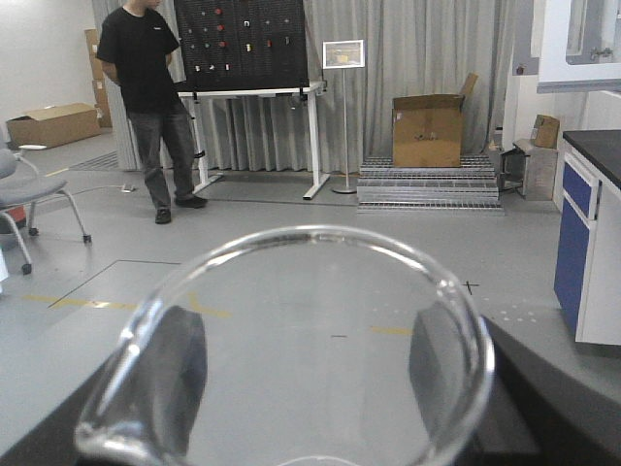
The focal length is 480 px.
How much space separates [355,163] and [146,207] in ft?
5.979

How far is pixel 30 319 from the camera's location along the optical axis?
2.274 metres

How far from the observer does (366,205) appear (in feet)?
11.440

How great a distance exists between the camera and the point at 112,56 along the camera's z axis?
9.785 feet

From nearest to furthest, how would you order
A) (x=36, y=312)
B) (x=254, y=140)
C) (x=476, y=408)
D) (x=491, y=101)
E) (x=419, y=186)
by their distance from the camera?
(x=476, y=408) < (x=36, y=312) < (x=419, y=186) < (x=491, y=101) < (x=254, y=140)

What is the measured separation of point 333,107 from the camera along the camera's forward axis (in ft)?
13.841

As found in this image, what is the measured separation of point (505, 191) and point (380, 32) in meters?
1.624

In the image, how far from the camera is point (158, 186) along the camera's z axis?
3414 mm

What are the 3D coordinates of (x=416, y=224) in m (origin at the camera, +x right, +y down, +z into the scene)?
(0.687, 0.044, 3.117)

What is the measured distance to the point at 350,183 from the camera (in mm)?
4030

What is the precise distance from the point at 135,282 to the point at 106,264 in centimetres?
36.4

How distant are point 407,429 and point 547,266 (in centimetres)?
266.5

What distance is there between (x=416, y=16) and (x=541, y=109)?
3.991ft

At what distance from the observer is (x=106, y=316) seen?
88.40 inches

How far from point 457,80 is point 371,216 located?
1.502 m

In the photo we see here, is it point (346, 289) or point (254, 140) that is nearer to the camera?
point (346, 289)

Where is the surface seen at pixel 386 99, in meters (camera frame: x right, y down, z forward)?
(0.652, -1.021, 4.139)

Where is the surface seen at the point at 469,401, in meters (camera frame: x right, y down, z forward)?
(0.029, 0.033, 0.087)

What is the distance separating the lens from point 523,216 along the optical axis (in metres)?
3.164

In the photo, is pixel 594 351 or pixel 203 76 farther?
pixel 203 76

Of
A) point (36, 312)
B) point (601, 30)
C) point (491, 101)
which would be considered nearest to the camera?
point (601, 30)

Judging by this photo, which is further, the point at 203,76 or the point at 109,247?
the point at 203,76

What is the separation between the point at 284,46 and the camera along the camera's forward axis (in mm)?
3434
